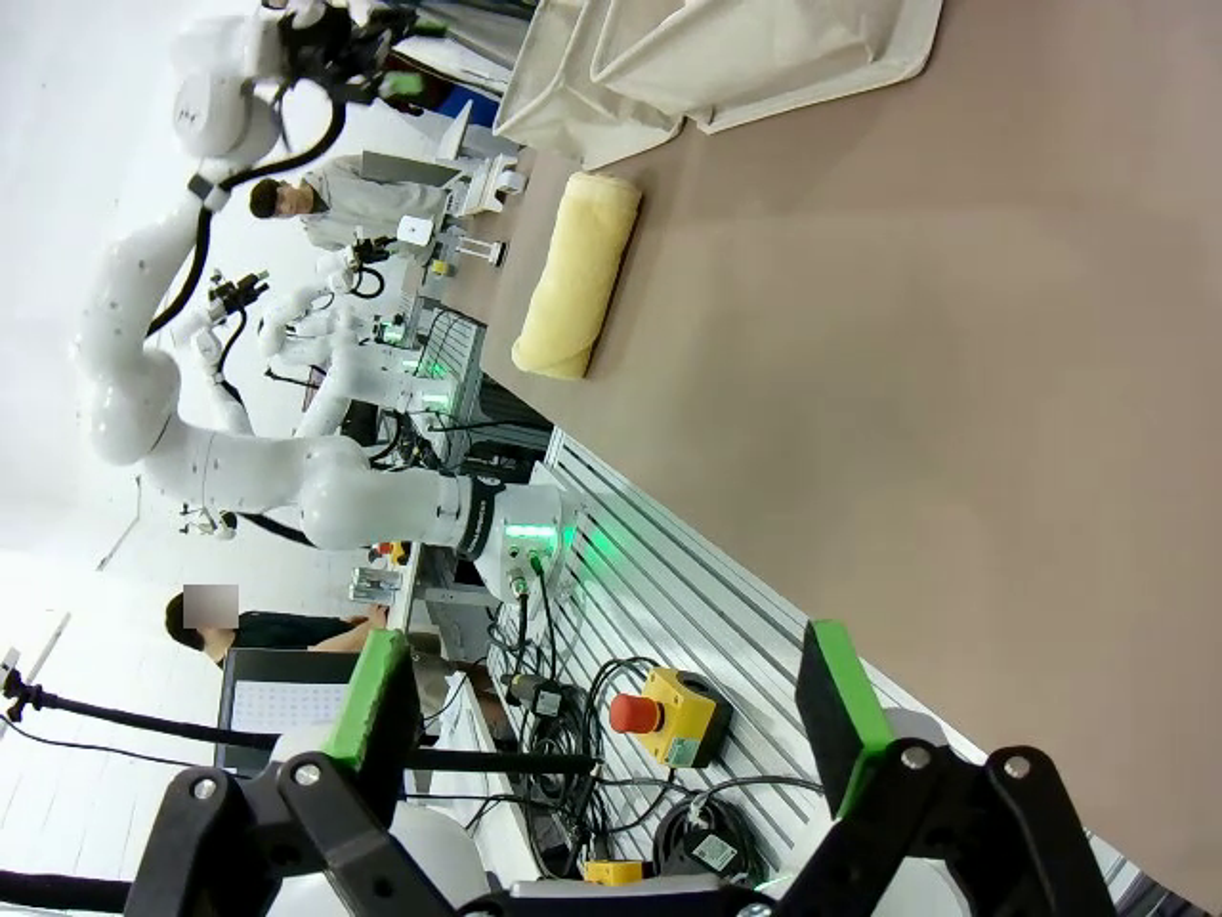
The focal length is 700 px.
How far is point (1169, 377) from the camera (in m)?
0.206
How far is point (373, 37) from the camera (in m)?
0.621
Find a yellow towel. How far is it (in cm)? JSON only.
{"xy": [596, 218], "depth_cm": 64.6}
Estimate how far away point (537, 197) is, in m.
1.041
